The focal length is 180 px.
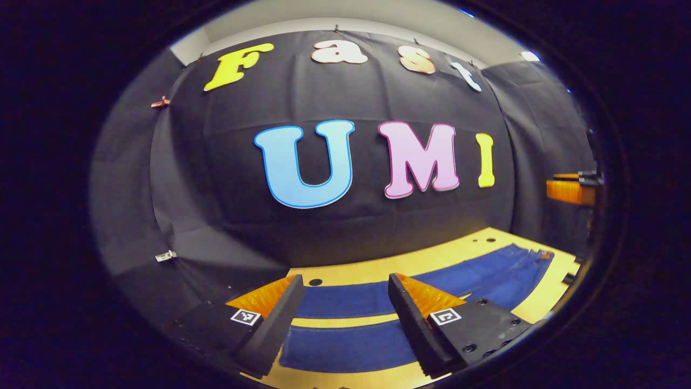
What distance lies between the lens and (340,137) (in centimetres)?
47.8

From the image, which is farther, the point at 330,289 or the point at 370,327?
the point at 330,289

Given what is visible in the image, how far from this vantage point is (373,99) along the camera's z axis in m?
0.462

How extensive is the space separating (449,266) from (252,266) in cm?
75.6

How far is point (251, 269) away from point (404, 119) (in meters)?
0.821

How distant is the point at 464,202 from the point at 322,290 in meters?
0.677

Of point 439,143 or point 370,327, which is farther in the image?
point 439,143

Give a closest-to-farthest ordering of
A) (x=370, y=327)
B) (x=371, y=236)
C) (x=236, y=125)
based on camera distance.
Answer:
(x=370, y=327) → (x=236, y=125) → (x=371, y=236)

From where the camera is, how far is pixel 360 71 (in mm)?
443

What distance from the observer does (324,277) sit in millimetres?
571

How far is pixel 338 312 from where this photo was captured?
38.5 centimetres

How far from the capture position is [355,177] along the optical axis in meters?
0.521

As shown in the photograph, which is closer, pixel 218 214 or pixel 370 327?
pixel 370 327

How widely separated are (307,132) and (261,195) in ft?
0.869

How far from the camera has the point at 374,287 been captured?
0.486m

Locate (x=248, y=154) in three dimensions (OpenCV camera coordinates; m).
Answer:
(-0.298, -0.150, 0.460)

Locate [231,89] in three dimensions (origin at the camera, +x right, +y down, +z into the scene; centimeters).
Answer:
(-41.3, -44.6, 40.7)

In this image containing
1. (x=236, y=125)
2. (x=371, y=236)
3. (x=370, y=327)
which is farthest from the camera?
(x=371, y=236)

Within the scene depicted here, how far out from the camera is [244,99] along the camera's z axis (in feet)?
1.382

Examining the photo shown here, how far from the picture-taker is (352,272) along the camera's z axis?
59.0cm

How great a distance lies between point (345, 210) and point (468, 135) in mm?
605

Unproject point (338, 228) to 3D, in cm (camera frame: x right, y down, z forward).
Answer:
(-2.2, 11.8, 57.9)

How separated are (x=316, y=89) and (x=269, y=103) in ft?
0.518
